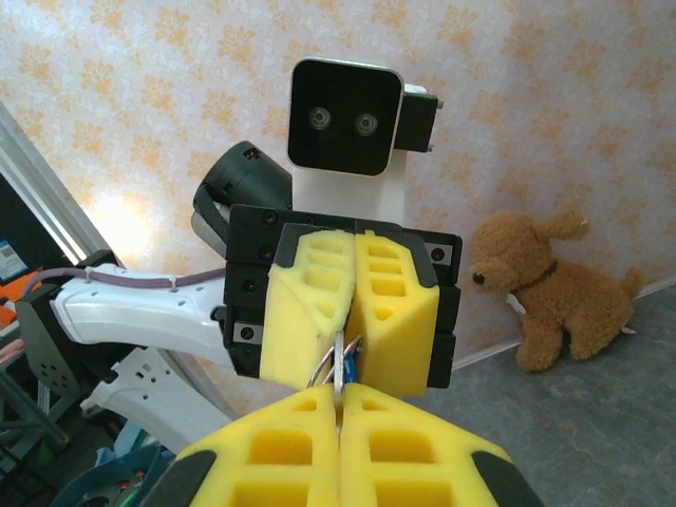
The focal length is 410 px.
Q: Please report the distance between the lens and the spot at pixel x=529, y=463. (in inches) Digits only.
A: 18.6
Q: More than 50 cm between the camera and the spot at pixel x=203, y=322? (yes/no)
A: no
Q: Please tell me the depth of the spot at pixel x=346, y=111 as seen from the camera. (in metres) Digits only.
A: 0.162
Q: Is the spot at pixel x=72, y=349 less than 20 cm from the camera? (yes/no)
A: no
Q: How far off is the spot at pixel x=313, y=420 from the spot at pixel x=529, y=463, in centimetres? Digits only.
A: 50.5
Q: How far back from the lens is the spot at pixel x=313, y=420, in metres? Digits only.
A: 0.074
